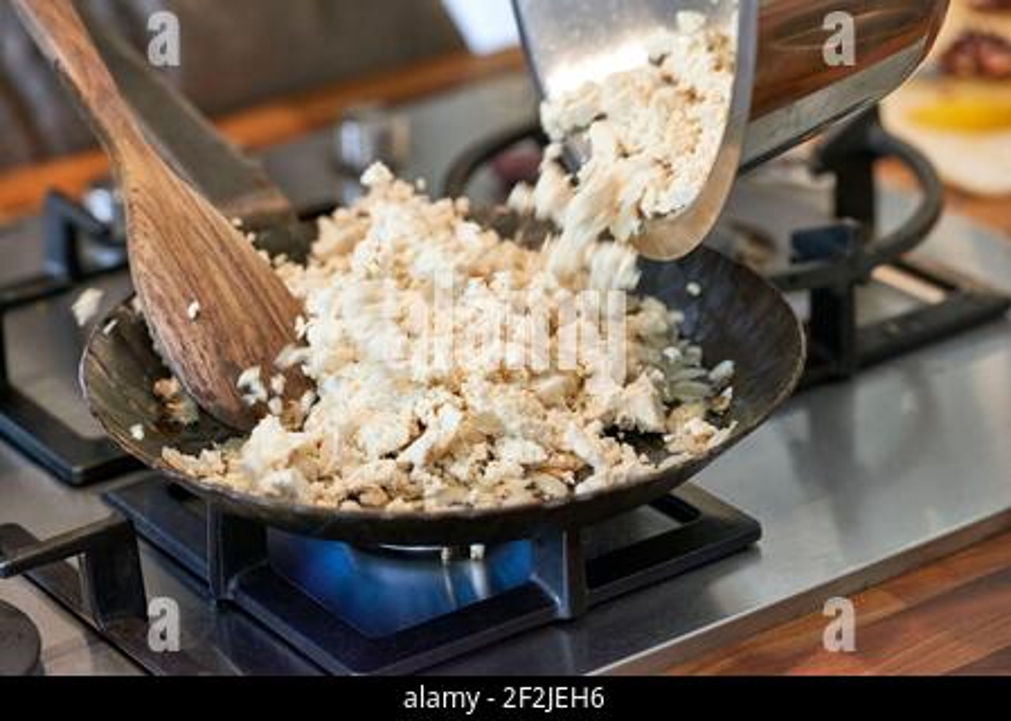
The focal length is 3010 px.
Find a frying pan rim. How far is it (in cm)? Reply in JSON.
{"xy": [444, 517], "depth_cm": 110.3}
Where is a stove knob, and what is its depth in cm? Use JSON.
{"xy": [372, 138], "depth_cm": 163.9}
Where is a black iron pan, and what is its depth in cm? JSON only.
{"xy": [710, 323], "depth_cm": 127.7}
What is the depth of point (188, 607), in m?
1.199
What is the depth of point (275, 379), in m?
1.217
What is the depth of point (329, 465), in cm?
116.1
